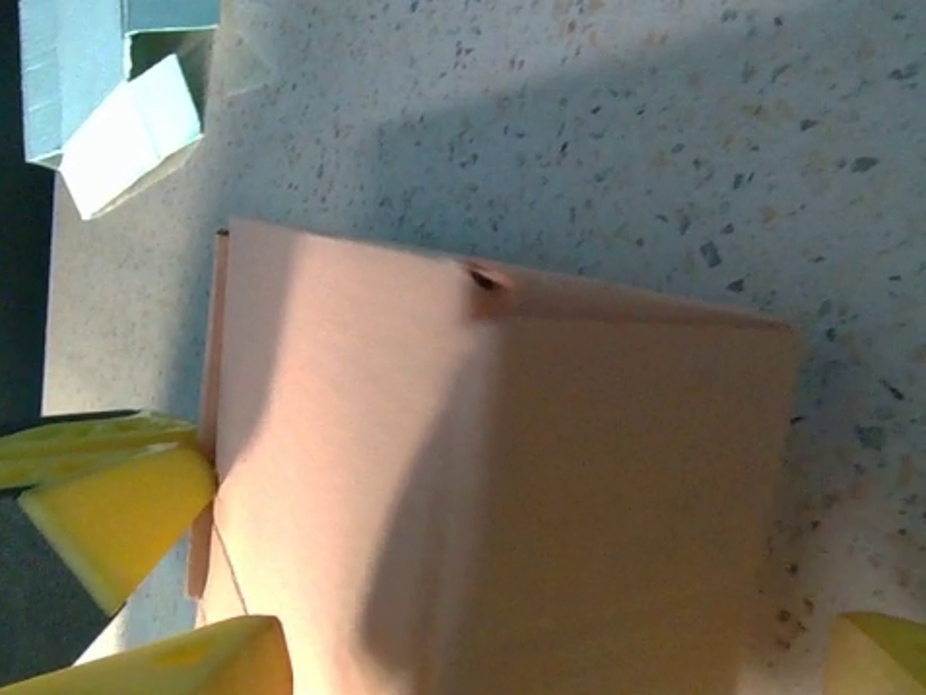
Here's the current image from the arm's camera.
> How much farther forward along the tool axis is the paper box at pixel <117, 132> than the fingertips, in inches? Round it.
13
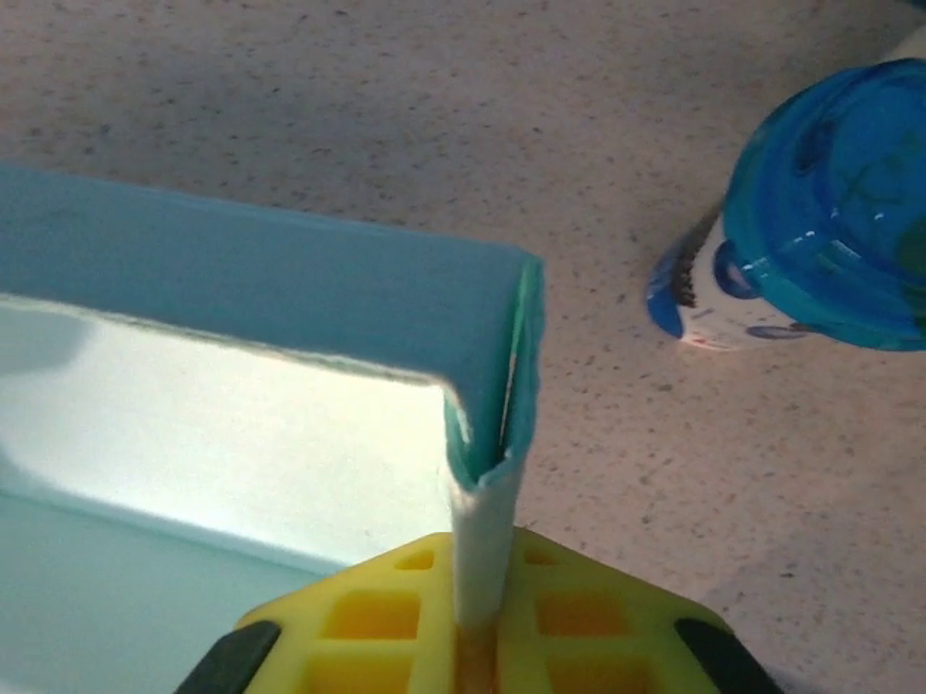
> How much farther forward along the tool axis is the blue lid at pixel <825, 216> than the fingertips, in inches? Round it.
4
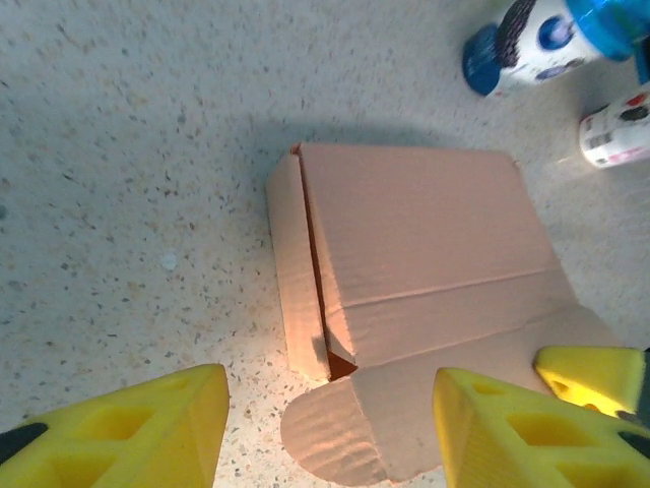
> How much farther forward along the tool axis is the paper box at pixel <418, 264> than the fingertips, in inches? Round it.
3
